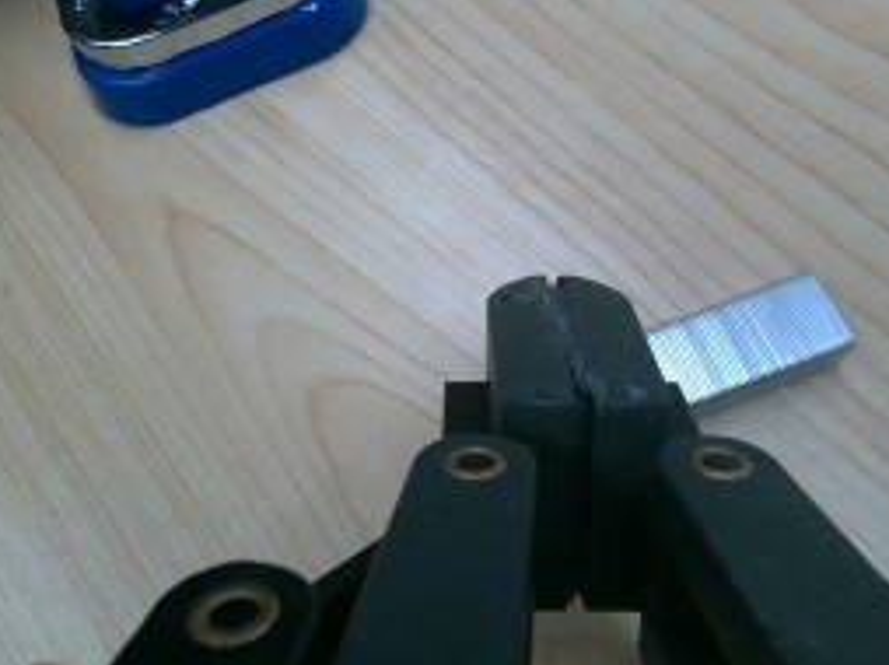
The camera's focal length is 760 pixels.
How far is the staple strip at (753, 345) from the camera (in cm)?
10.7
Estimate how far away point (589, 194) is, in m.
0.129
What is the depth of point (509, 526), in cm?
6.0
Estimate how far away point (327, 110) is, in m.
0.145
